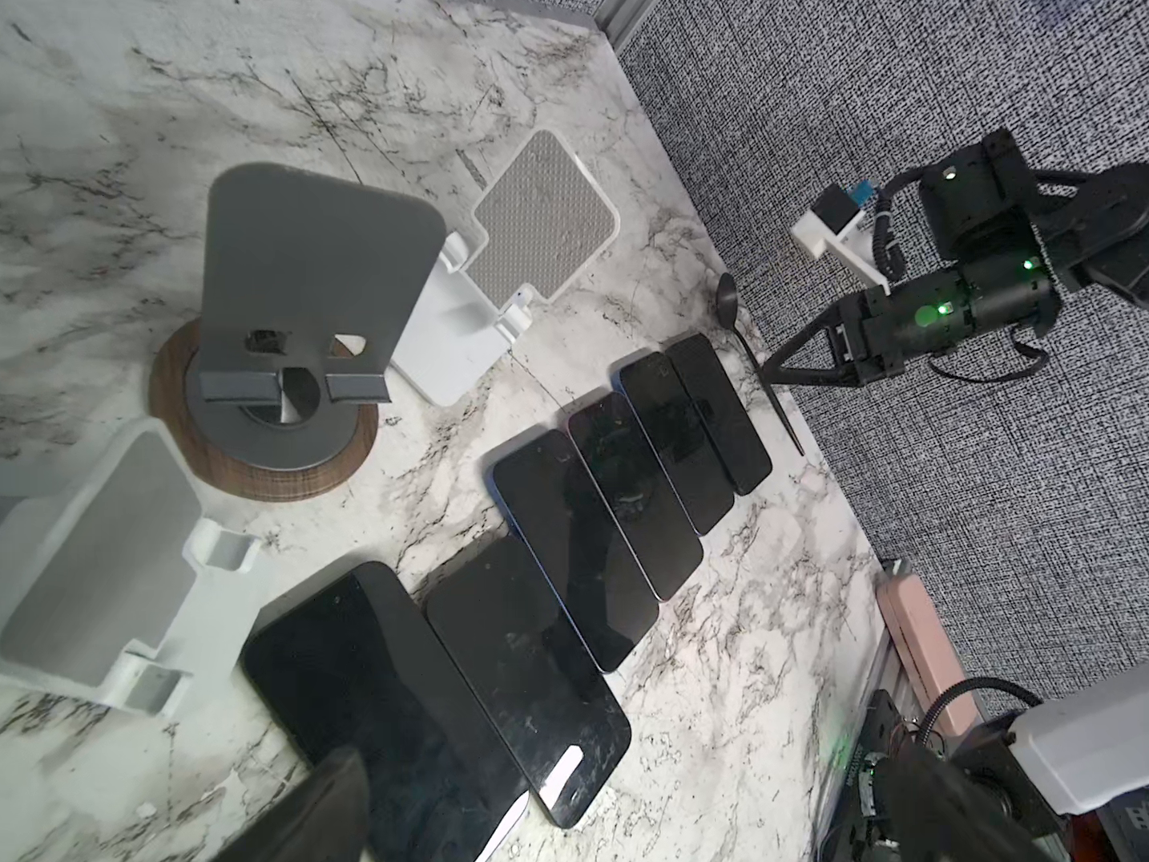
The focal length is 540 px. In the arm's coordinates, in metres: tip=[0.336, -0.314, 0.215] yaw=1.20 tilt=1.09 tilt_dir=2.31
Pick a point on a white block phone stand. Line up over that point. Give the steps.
White block phone stand: pixel (549, 220)
Spot straight below the gripper: (313, 768)
Offset right in the image ≈ 0.039 m
Offset up in the image ≈ 0.253 m
Image right, in the arm's axes = (cos(yaw), sin(yaw)) = (cos(1.20), sin(1.20)) = (0.362, 0.932)
Image up, in the arm's axes = (-sin(yaw), cos(yaw)) = (-0.932, 0.362)
Move = offset right · image right + offset up · image up = 0.039 · (0.362, 0.932) + 0.253 · (-0.932, 0.362) = (-0.222, 0.128) m
Target = tip + move = (0.336, -0.314) + (-0.222, 0.128) = (0.114, -0.186) m
Length of the move = √((-0.222)² + 0.128²) = 0.256 m
Lined up before the move (within 0.02 m)? 0.256 ≥ 0.02, so no
